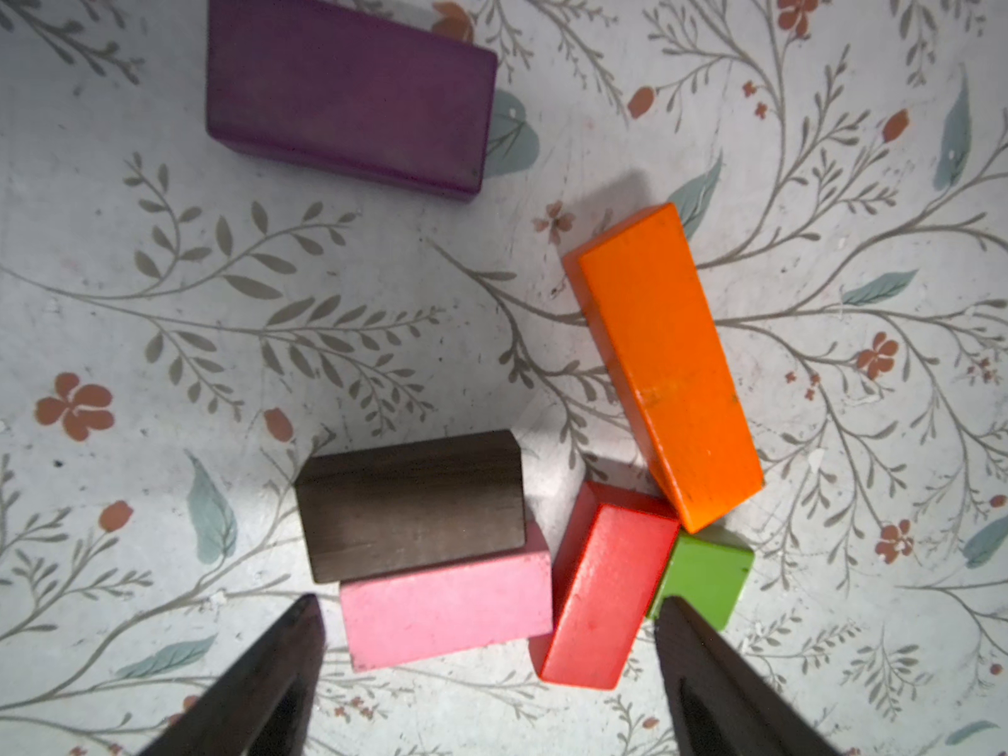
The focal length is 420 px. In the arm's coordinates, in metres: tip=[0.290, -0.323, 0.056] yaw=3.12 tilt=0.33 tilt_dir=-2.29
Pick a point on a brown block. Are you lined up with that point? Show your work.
Brown block: at (413, 504)
Going straight down, the gripper lands at: (473, 546)
Error right in the picture ≈ -0.015 m
Error up in the picture ≈ 0.014 m
Picture right, in the arm's axes = (cos(yaw), sin(yaw)) = (cos(3.12), sin(3.12)) = (-1.000, 0.022)
Picture up, in the arm's axes = (-sin(yaw), cos(yaw)) = (-0.022, -1.000)
Move = error right · picture right + error up · picture up = -0.015 · (-1.000, 0.022) + 0.014 · (-0.022, -1.000) = (0.015, -0.014) m
Target = tip + move = (0.290, -0.323) + (0.015, -0.014) = (0.305, -0.337) m
Distance to move = √(0.015² + (-0.014)²) = 0.021 m
Lined up (within 0.02 m)? 0.021 ≥ 0.02, so no
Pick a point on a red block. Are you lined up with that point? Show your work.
Red block: at (601, 588)
Going straight down, the gripper lands at: (473, 546)
Error right in the picture ≈ 0.040 m
Error up in the picture ≈ -0.018 m
Picture right, in the arm's axes = (cos(yaw), sin(yaw)) = (cos(3.12), sin(3.12)) = (-1.000, 0.022)
Picture up, in the arm's axes = (-sin(yaw), cos(yaw)) = (-0.022, -1.000)
Move = error right · picture right + error up · picture up = 0.040 · (-1.000, 0.022) + (-0.018) · (-0.022, -1.000) = (-0.040, 0.019) m
Target = tip + move = (0.290, -0.323) + (-0.040, 0.019) = (0.250, -0.304) m
Distance to move = √((-0.040)² + 0.019²) = 0.044 m
Lined up (within 0.02 m)? 0.044 ≥ 0.02, so no
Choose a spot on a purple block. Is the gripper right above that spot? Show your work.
Purple block: at (346, 97)
Going straight down, the gripper lands at: (473, 546)
Error right in the picture ≈ -0.026 m
Error up in the picture ≈ 0.104 m
Picture right, in the arm's axes = (cos(yaw), sin(yaw)) = (cos(3.12), sin(3.12)) = (-1.000, 0.022)
Picture up, in the arm's axes = (-sin(yaw), cos(yaw)) = (-0.022, -1.000)
Move = error right · picture right + error up · picture up = -0.026 · (-1.000, 0.022) + 0.104 · (-0.022, -1.000) = (0.024, -0.105) m
Target = tip + move = (0.290, -0.323) + (0.024, -0.105) = (0.314, -0.428) m
Distance to move = √(0.024² + (-0.105)²) = 0.108 m
Lined up (within 0.02 m)? 0.108 ≥ 0.02, so no
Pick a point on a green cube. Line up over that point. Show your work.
Green cube: at (708, 576)
Going straight down, the gripper lands at: (473, 546)
Error right in the picture ≈ 0.076 m
Error up in the picture ≈ -0.018 m
Picture right, in the arm's axes = (cos(yaw), sin(yaw)) = (cos(3.12), sin(3.12)) = (-1.000, 0.022)
Picture up, in the arm's axes = (-sin(yaw), cos(yaw)) = (-0.022, -1.000)
Move = error right · picture right + error up · picture up = 0.076 · (-1.000, 0.022) + (-0.018) · (-0.022, -1.000) = (-0.076, 0.020) m
Target = tip + move = (0.290, -0.323) + (-0.076, 0.020) = (0.214, -0.303) m
Distance to move = √((-0.076)² + 0.020²) = 0.079 m
Lined up already (within 0.02 m)? 0.079 ≥ 0.02, so no
